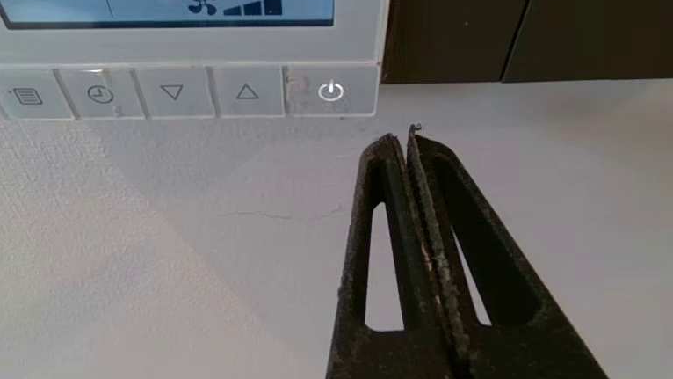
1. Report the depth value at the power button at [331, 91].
around 0.124 m
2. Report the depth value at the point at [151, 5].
around 0.107 m
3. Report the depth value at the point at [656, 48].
around 0.131 m
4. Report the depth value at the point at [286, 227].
around 0.204 m
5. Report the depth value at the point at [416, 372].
around 0.080 m
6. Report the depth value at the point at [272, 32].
around 0.113 m
